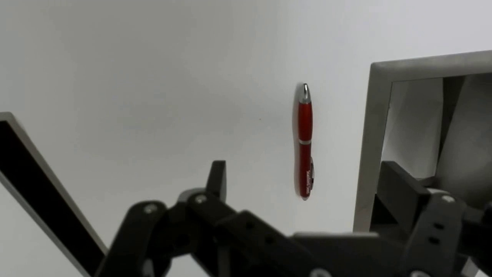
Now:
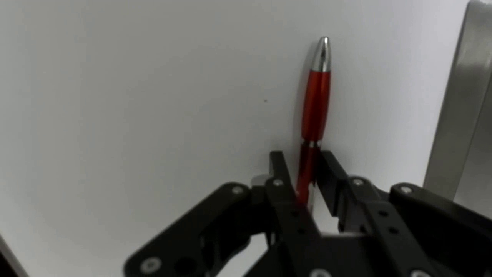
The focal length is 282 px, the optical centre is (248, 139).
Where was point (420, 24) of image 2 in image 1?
[346, 76]
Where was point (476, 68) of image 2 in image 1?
[380, 98]
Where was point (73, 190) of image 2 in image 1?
[133, 181]
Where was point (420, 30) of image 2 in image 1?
[346, 79]
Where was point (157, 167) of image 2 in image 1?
[191, 163]
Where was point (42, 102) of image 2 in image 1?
[114, 128]
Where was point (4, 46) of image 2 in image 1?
[90, 97]
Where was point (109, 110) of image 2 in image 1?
[159, 131]
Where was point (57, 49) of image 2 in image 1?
[126, 97]
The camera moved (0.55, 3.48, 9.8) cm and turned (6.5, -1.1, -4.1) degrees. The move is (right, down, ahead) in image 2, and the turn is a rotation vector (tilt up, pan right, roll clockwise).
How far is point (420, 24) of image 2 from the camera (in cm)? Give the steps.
Match in image 1: (346, 76)
Lens distortion: small
With the camera's turn undone = (346, 76) rotated by (-6.5, 1.1, 4.1) degrees = (353, 116)
Parallax in y = 116 − 24 = 92 px
Pixels from centre = 116 − 139 = -23 px
Depth = (focal length × move down − pixels from centre × move ahead) / parallax = (282 × 3.48 − (-23) × 9.8) / 92 = (981.36 − (-225.4)) / 92 = 1206.76 / 92 = 13.1 cm
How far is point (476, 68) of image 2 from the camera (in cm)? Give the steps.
Match in image 1: (380, 98)
Lens distortion: small
With the camera's turn undone = (380, 98) rotated by (-6.5, 1.1, 4.1) degrees = (387, 140)
Parallax in x = 387 − 476 = -89 px
Pixels from centre = 387 − 248 = 139 px
Depth = (focal length × move right − pixels from centre × move ahead) / parallax = (282 × 0.55 − 139 × 9.8) / (-89) = (155.1 − 1362.2) / (-89) = -1207.1 / (-89) = 13.6 cm
